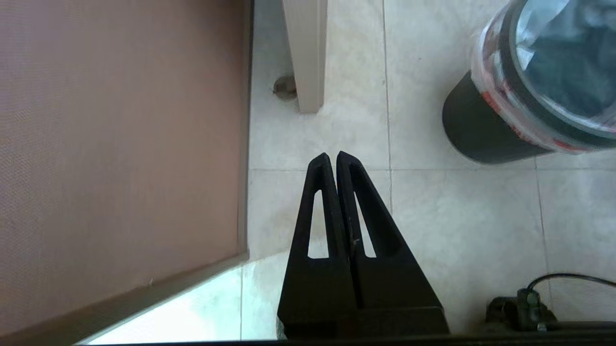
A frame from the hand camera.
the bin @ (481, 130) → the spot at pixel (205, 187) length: 462 mm
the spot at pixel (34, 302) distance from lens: 187 mm
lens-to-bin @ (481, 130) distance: 527 mm
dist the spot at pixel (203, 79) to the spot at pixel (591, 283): 808 mm
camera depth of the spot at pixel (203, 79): 450 mm
